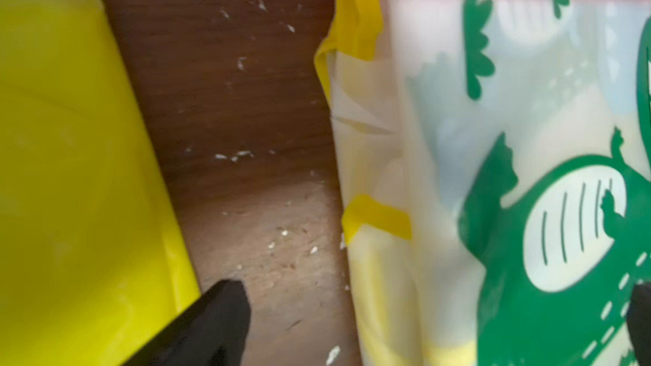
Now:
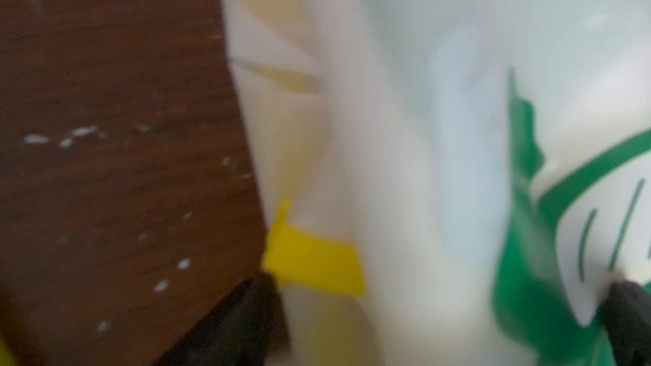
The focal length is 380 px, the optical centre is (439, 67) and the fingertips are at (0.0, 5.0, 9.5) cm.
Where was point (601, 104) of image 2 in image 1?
[539, 149]
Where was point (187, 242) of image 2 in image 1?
[287, 218]
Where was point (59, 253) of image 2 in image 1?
[224, 220]
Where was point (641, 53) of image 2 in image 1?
[555, 122]
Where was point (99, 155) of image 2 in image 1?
[250, 166]
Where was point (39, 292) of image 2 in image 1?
[211, 242]
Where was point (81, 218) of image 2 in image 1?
[236, 201]
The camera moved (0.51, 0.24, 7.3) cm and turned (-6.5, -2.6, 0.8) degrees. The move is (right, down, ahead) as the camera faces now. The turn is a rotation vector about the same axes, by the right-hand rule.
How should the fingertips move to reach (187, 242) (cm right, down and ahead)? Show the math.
In image 1: (287, 218)
Lens distortion: small
With the camera's turn undone = (287, 218) rotated by (6.5, 2.6, -0.8) degrees = (314, 170)
Parallax in x = 314 - 187 = 127 px
Pixels from centre = 314 - 439 = -125 px
Depth = (focal length · move right - pixels from centre · move ahead) / parallax = (380 · 0.51 - (-125) · 7.3) / 127 = (193.8 - (-912.5)) / 127 = 1106.3 / 127 = 8.7 cm
Right of the camera ≈ -5.8 cm
Down from the camera ≈ 3.7 cm
From the fingertips = (right, down, depth) - fingertips = (-5.8, 3.7, 8.7) - (0.0, 5.0, 9.5) = (-5.8, -1.3, -0.8) cm
If I closed now, would that point be between the fingertips? no
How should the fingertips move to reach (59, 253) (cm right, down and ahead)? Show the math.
In image 1: (224, 220)
Lens distortion: small
With the camera's turn undone = (224, 220) rotated by (6.5, 2.6, -0.8) degrees = (255, 172)
Parallax in x = 255 - 59 = 196 px
Pixels from centre = 255 - 439 = -184 px
Depth = (focal length · move right - pixels from centre · move ahead) / parallax = (380 · 0.51 - (-184) · 7.3) / 196 = (193.8 - (-1343.2)) / 196 = 1537 / 196 = 7.8 cm
Right of the camera ≈ -7.9 cm
Down from the camera ≈ 3.5 cm
From the fingertips = (right, down, depth) - fingertips = (-7.9, 3.5, 7.8) - (0.0, 5.0, 9.5) = (-7.9, -1.5, -1.7) cm
If I closed now, would that point be between the fingertips? no
